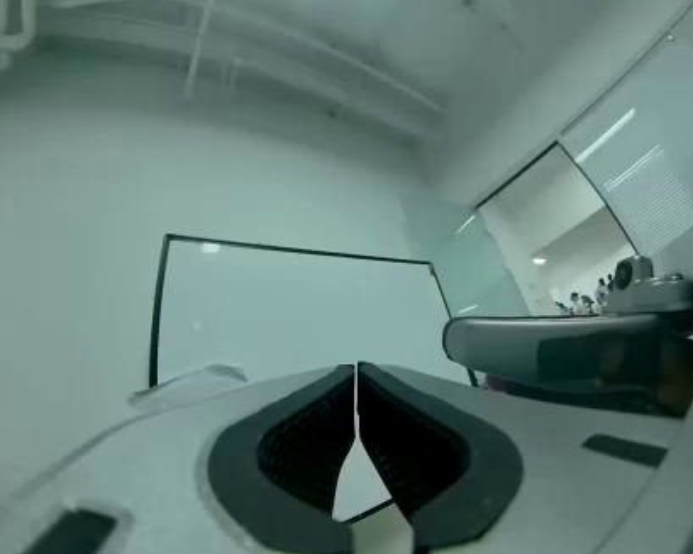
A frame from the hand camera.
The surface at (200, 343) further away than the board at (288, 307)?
Nope
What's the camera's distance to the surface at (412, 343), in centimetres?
104.2
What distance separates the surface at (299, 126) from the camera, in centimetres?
188.8
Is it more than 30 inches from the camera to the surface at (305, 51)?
Yep
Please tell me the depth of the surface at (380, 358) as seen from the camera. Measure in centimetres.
92.8
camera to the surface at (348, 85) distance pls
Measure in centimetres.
183.1
